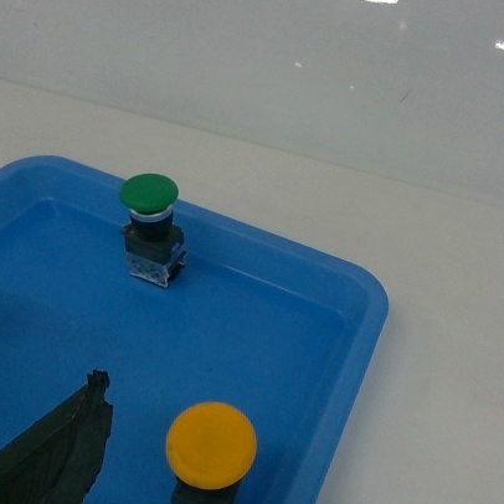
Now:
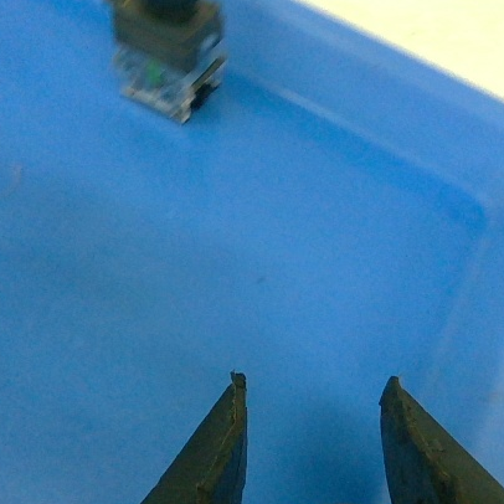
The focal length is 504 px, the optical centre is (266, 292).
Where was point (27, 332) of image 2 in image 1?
hidden
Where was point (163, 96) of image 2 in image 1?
[153, 275]
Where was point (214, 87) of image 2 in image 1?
[183, 265]
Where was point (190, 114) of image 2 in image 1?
[168, 283]
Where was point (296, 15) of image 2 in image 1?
[224, 224]
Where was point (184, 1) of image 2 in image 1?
[162, 229]
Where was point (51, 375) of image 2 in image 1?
hidden
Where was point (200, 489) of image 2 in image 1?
on the gripper
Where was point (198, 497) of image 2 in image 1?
on the gripper
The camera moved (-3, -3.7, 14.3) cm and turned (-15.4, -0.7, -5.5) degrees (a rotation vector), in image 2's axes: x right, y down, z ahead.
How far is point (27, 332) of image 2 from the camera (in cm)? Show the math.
Same point in image 1: hidden, so can't triangulate
Depth ≈ 15.4 cm
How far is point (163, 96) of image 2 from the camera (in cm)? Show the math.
Same point in image 1: (153, 275)
Lens distortion: small
Without the rotation = (153, 275) rotated by (15.4, 0.7, 5.5) degrees = (163, 124)
Parallax in y = 124 - 96 = 28 px
Pixels from centre = 124 - 292 = -168 px
Depth = (focal length * move down - pixels from centre * move ahead) / parallax = (504 * (-3.7) - (-168) * 14.3) / 28 = (-1864.8 - (-2402.4)) / 28 = 537.6 / 28 = 19.2 cm
